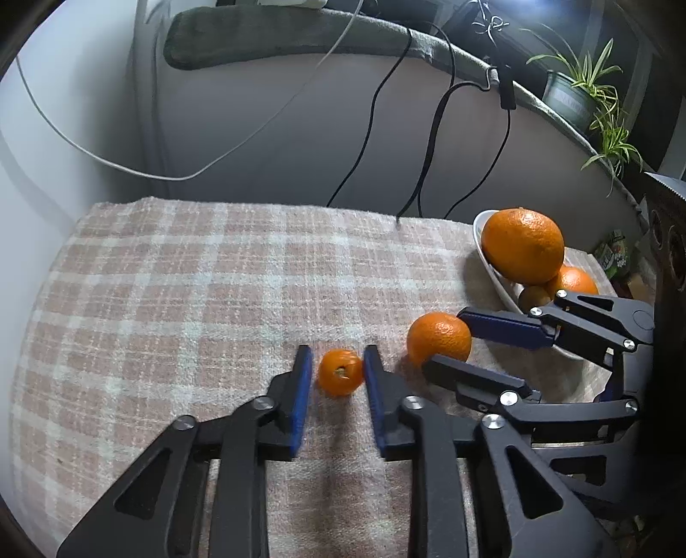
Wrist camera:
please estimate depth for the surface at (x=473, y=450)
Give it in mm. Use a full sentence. The camera sees the surface at (x=473, y=450) at a depth of 63 mm.
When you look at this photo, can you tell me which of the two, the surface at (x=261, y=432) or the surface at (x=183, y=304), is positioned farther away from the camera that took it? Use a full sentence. Checking the surface at (x=261, y=432) against the surface at (x=183, y=304), the farther from the camera turns out to be the surface at (x=183, y=304).
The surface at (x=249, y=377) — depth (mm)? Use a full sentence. Looking through the camera, the surface at (x=249, y=377) is about 127 mm away.
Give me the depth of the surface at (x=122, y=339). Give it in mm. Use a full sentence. Judging by eye, the surface at (x=122, y=339) is 117 mm from the camera.
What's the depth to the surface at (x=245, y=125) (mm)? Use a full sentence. The camera sees the surface at (x=245, y=125) at a depth of 274 mm.
